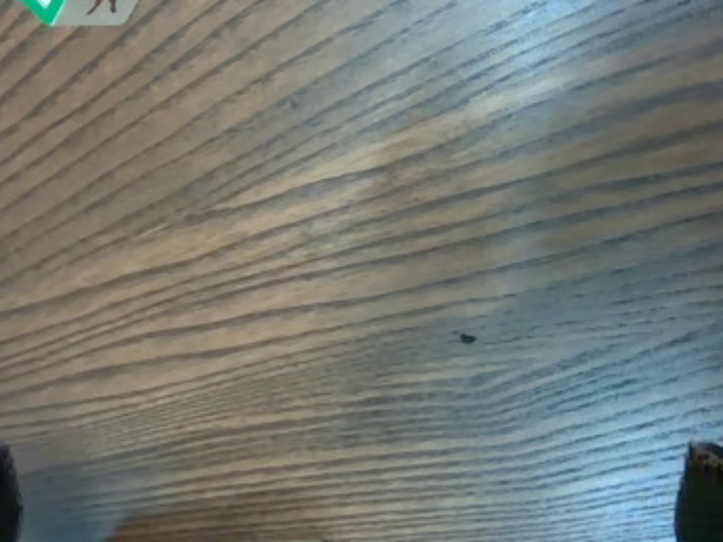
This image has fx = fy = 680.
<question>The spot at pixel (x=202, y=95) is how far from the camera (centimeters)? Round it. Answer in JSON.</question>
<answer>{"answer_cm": 20}</answer>
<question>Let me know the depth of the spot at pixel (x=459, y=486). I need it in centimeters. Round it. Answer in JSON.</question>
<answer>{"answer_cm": 21}</answer>
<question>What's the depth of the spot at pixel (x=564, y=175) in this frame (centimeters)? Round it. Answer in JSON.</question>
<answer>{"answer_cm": 17}</answer>
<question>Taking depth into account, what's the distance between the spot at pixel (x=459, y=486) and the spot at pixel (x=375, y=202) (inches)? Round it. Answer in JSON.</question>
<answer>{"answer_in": 4}</answer>
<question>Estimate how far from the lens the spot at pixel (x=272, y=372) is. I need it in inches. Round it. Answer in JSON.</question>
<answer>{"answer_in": 9}</answer>
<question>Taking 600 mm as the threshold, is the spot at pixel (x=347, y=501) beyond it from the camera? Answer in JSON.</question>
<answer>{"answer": false}</answer>
